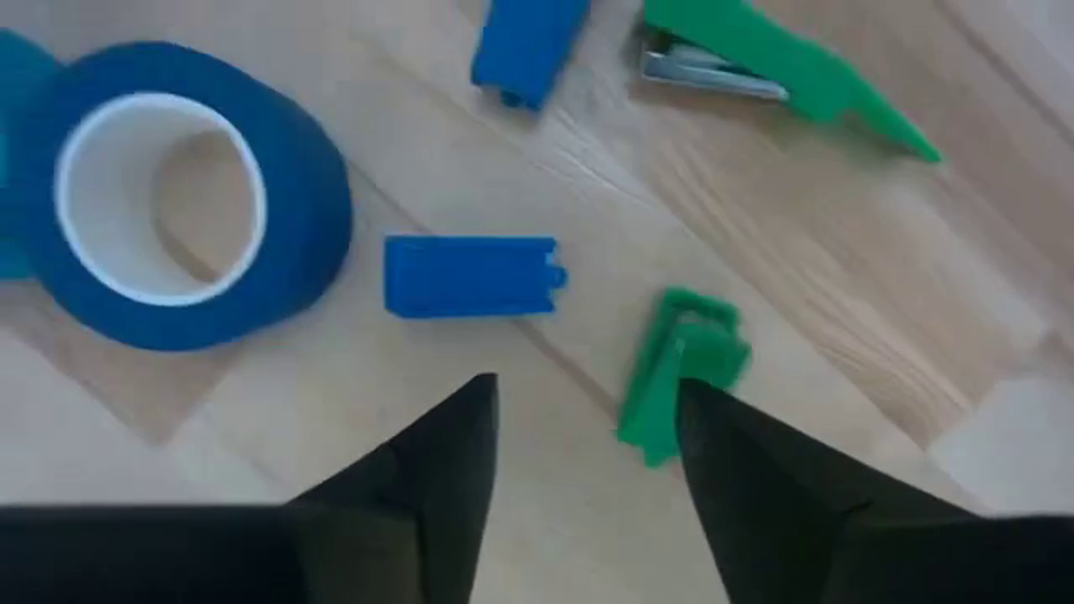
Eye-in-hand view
If we cropped this photo down to only its right half, would the tape roll still be in it?
no
If the tape roll were pushed straight toward the blue clip, which way would it move from the camera's view, right or left?
right
